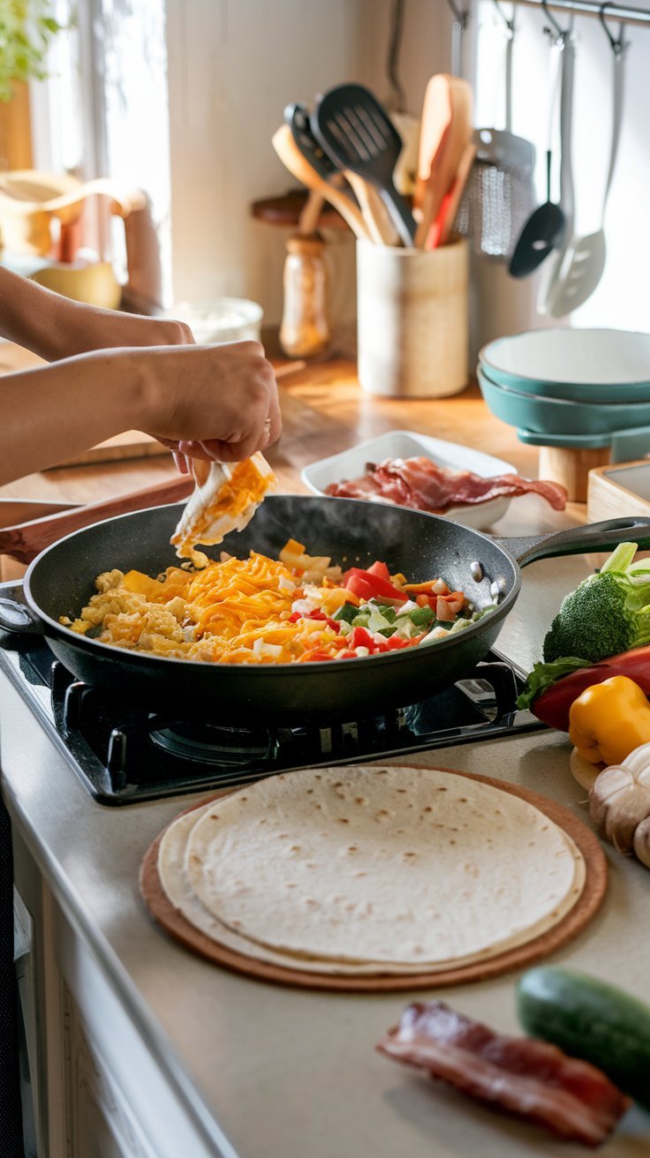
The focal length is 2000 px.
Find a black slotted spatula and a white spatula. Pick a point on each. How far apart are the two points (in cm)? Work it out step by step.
Black slotted spatula: pixel (364, 145), depth ≈ 218.5 cm
White spatula: pixel (593, 244), depth ≈ 209.6 cm
Difference across the image ≈ 26.7 cm
Depth difference = 218.5 - 209.6 = 8.9 cm
Total distance = sqrt(difference across the image^2 + depth difference^2) = sqrt(26.7^2 + 8.9^2) = 28.1 cm
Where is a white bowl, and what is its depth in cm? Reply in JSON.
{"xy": [415, 449], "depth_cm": 198.5}
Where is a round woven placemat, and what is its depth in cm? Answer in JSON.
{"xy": [404, 981], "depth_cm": 123.2}
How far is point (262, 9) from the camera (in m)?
2.415
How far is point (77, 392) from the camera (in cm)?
133.3
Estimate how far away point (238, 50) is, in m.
2.420
